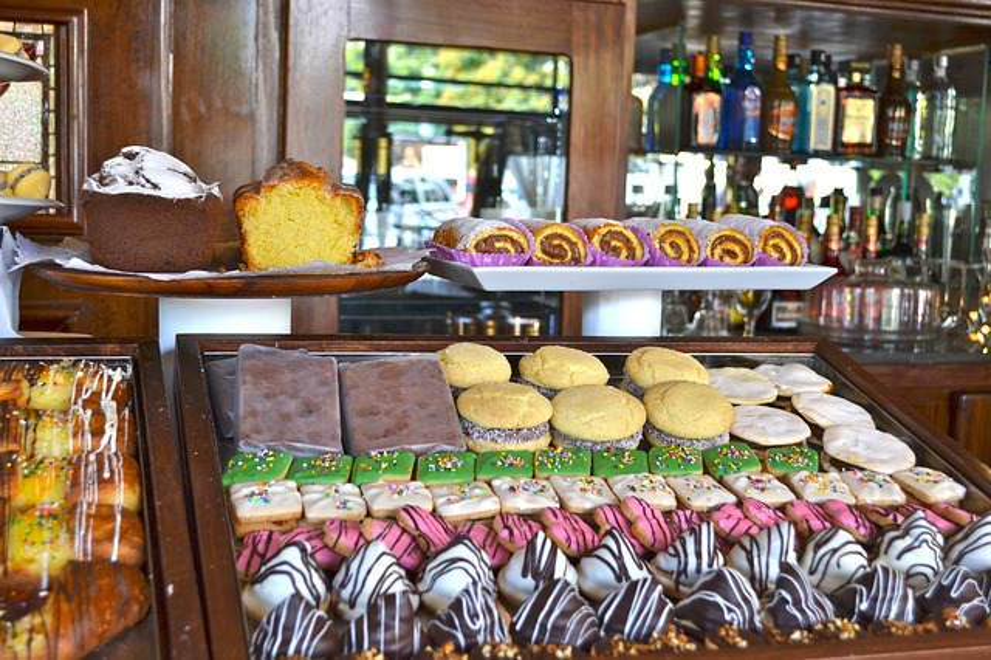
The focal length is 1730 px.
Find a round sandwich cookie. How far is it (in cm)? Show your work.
Pixel: (596, 419)
Opposite edges: (552, 415), (646, 420)
Size in pixels = sqrt((646 - 552)^2 + (420 - 415)^2) = 94 px
Actual size: about 7.5 cm
Depth = focal length * actual size / size in pixels = 1730 * 7.5 / 94 = 138.0 cm
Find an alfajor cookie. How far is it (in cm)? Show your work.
Pixel: (504, 417)
Opposite edges: (459, 411), (548, 423)
Size in pixels = sqrt((548 - 459)^2 + (423 - 411)^2) = 90 px
Actual size: about 7.1 cm
Depth = focal length * actual size / size in pixels = 1730 * 7.1 / 90 = 136.5 cm
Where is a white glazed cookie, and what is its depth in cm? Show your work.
Pixel: (867, 448)
Opposite edges: (822, 437), (914, 460)
Size in pixels = sqrt((914 - 822)^2 + (460 - 437)^2) = 95 px
Actual size: about 7.5 cm
Depth = focal length * actual size / size in pixels = 1730 * 7.5 / 95 = 136.6 cm
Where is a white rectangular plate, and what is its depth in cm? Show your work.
Pixel: (630, 276)
Opposite edges: (432, 273), (829, 276)
Size in pixels = sqrt((829 - 432)^2 + (276 - 273)^2) = 397 px
Actual size: about 35.7 cm
Depth = focal length * actual size / size in pixels = 1730 * 35.7 / 397 = 155.6 cm
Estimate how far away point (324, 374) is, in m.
1.356
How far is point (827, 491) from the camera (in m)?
1.328
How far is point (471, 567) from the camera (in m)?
1.167
